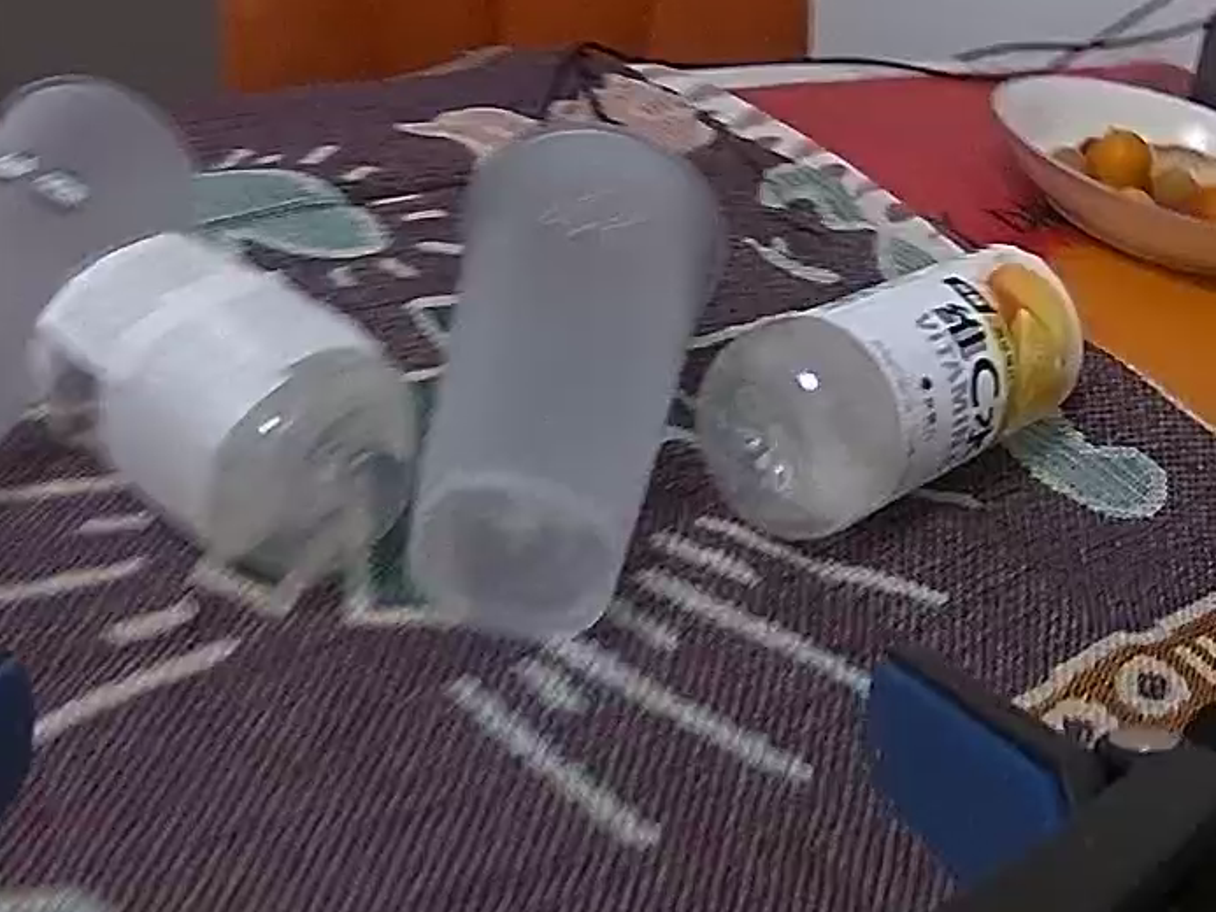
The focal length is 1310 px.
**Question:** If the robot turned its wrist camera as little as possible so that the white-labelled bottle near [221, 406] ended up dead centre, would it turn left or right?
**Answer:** left

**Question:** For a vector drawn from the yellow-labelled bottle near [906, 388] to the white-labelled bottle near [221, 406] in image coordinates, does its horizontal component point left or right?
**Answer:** left

